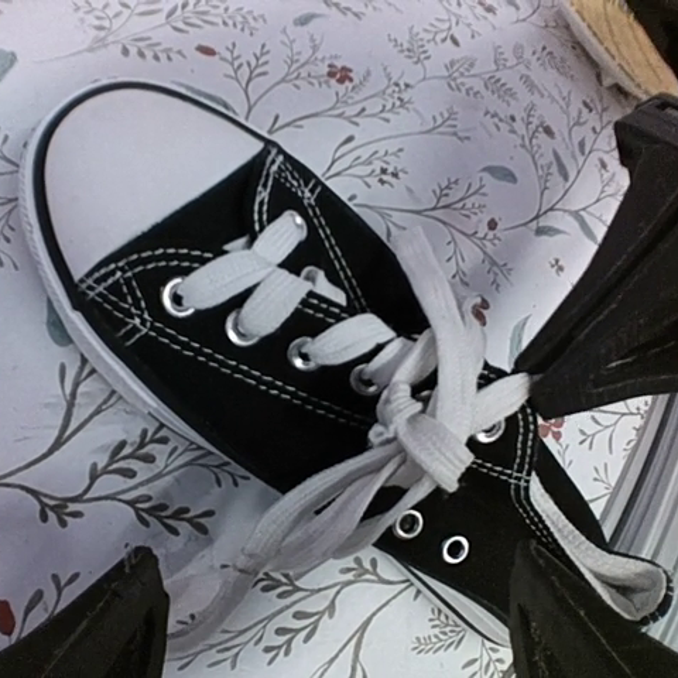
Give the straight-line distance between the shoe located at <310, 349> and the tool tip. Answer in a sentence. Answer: The straight-line distance between the gripper tips and the shoe located at <310, 349> is 5.2 cm.
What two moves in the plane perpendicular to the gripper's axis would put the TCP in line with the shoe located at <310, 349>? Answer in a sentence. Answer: To center the shoe located at <310, 349> on the tool axis, the gripper moves 0.7 cm left and 3.4 cm up.
